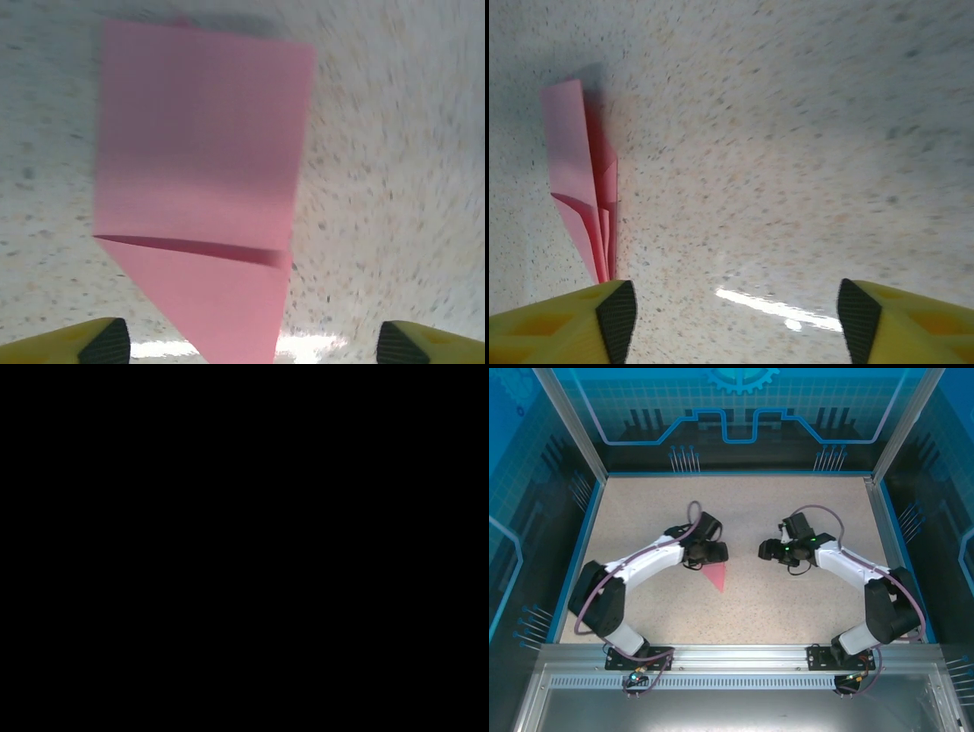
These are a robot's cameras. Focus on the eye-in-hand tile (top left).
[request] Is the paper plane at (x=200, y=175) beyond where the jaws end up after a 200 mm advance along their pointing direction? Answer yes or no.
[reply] no
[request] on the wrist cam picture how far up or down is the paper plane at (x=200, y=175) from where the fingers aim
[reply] up: 11 mm
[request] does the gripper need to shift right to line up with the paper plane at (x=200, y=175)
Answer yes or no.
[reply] no
